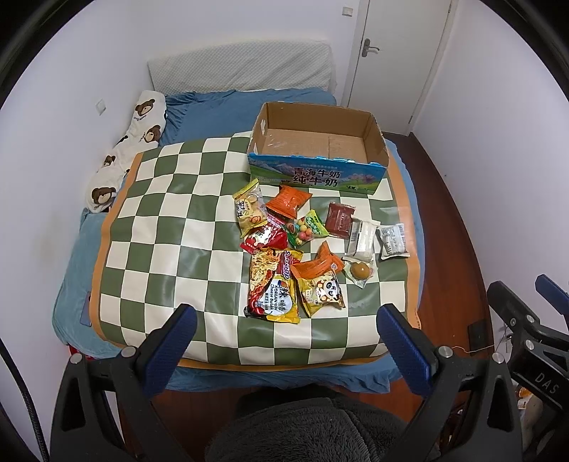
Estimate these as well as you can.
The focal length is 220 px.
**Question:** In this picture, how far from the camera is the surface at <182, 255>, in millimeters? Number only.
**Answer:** 452

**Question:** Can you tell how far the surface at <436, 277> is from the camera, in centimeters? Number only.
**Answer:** 126.3

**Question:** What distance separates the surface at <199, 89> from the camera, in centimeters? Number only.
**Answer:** 111.6

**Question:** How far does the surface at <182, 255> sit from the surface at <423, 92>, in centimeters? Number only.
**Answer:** 189.0

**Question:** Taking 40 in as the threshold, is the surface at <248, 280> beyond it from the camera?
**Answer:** no

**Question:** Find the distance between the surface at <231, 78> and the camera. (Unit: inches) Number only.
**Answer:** 43.0

